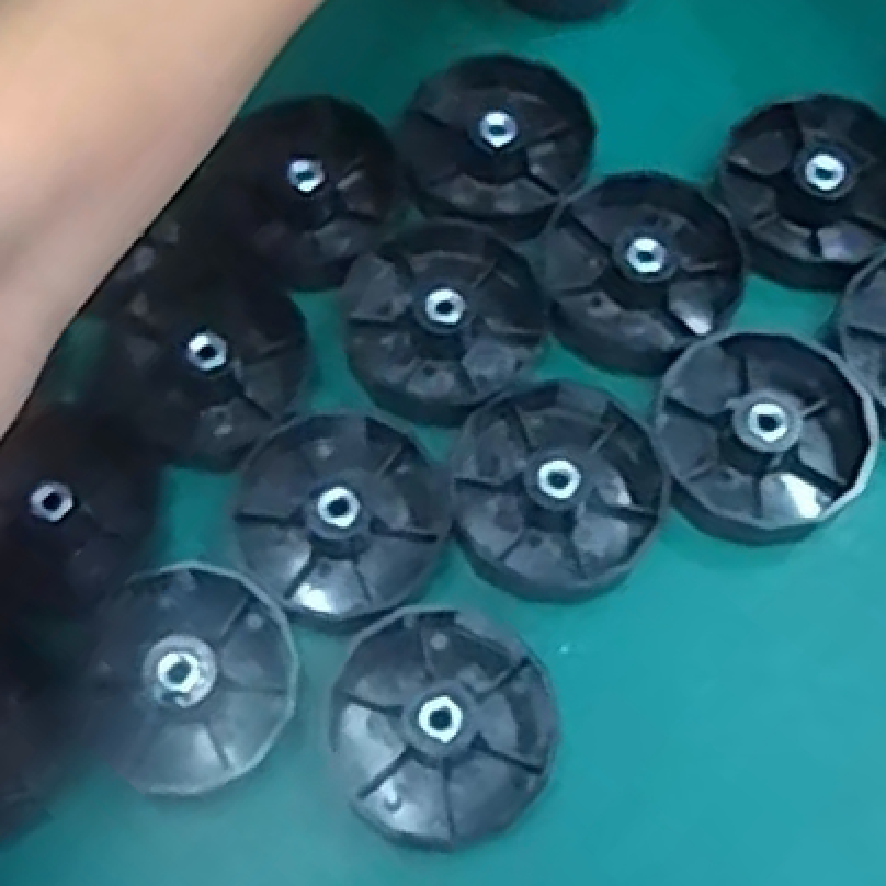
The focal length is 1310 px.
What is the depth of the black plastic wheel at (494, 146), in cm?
46.9
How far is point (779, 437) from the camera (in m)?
0.411
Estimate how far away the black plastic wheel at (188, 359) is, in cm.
44.0
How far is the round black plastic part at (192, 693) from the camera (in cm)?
39.8
